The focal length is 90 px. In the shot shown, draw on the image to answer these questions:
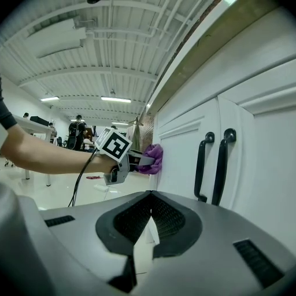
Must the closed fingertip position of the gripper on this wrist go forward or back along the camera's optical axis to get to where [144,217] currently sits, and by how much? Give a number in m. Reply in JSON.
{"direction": "back", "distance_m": 0.021}

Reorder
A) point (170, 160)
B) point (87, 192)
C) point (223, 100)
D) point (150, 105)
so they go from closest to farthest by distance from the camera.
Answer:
1. point (223, 100)
2. point (170, 160)
3. point (150, 105)
4. point (87, 192)

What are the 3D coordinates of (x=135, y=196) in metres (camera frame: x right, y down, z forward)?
(-0.014, 0.054, 0.089)

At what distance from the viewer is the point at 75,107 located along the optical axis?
12.896 ft

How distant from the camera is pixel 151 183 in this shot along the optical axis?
1.308 feet

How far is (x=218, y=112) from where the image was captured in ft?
0.357

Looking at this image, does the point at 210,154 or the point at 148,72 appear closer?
the point at 210,154

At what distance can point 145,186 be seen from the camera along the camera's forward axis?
1350 mm

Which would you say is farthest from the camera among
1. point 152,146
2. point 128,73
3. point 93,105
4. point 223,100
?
point 93,105

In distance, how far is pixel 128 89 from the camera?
2940mm

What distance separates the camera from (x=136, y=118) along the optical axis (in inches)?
92.20

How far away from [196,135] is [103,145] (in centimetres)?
21.3

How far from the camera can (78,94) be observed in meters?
3.047

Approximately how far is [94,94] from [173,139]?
4.435 m

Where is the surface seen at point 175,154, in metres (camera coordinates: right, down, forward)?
(0.076, 0.017, 0.235)

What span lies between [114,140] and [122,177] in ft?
0.397

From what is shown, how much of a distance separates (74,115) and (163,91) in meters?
6.348

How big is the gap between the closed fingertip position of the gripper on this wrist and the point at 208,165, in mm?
106

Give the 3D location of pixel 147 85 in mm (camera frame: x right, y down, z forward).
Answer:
(-45, -2183, 2700)

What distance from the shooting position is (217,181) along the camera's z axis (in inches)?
3.22

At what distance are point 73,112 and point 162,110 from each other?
6.130 meters

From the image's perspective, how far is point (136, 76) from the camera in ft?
6.895

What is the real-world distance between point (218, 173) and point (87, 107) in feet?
18.815

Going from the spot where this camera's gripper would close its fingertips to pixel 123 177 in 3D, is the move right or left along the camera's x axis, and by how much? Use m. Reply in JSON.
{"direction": "left", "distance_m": 0.075}

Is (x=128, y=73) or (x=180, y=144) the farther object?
(x=128, y=73)

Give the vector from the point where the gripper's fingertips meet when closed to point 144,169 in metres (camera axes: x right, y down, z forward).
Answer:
(-0.011, 0.023, 0.199)
